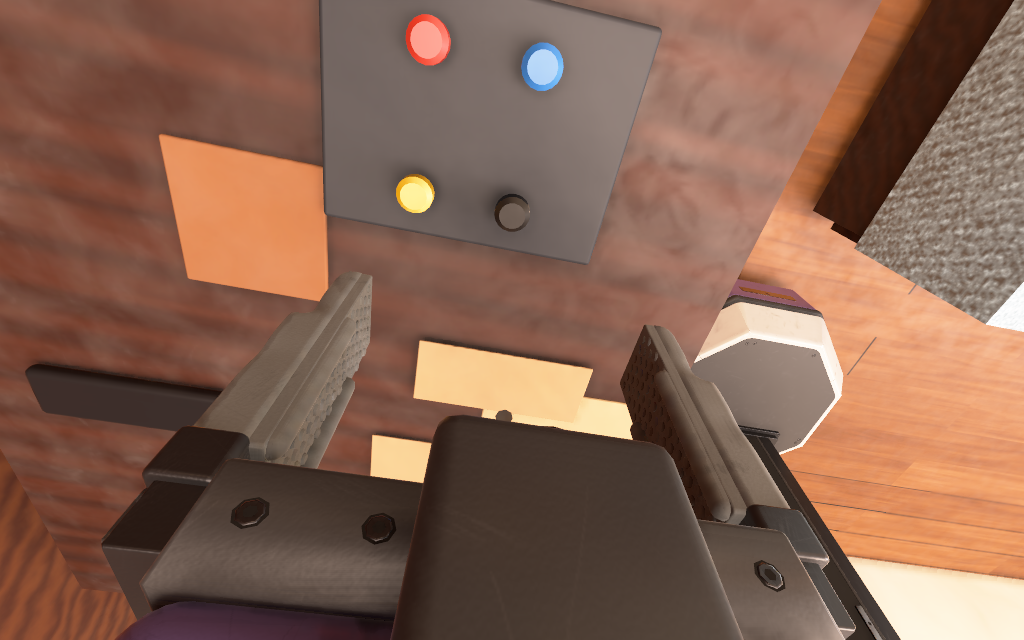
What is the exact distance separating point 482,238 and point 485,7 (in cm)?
12.6

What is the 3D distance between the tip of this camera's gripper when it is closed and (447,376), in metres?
0.209

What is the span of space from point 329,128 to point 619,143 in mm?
171

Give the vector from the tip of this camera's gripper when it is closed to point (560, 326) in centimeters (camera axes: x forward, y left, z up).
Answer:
(18.1, -4.0, 0.0)

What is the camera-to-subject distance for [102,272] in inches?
12.53

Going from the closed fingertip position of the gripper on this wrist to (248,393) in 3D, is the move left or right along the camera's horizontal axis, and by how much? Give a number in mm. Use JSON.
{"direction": "left", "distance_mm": 53}

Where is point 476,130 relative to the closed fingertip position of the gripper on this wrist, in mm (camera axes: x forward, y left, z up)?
(99, 18, 116)

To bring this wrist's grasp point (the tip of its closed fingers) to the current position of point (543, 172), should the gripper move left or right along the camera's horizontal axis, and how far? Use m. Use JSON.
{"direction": "right", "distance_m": 0.022}

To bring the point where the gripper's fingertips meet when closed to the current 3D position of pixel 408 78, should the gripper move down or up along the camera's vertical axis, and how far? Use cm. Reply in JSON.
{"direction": "up", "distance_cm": 13.9}

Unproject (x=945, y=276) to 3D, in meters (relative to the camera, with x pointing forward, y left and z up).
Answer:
(0.677, -0.670, 0.067)

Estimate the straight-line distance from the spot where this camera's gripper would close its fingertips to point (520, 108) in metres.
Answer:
0.156

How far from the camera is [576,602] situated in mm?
38

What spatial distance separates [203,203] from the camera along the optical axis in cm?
28.7

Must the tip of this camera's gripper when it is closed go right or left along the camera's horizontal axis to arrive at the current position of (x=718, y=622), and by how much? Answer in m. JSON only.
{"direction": "right", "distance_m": 0.021}

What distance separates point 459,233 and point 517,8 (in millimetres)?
127

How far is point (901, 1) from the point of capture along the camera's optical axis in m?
0.844

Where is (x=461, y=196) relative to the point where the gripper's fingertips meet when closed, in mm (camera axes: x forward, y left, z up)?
(119, 30, 83)

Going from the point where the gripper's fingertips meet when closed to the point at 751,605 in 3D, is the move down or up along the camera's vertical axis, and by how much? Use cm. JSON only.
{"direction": "down", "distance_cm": 3.7}

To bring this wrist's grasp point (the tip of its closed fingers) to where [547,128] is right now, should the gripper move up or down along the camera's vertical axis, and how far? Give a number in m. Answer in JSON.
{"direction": "up", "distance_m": 0.117}

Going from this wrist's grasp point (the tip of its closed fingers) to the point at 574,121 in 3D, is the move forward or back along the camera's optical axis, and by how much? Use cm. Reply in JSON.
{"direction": "forward", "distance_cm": 9.6}
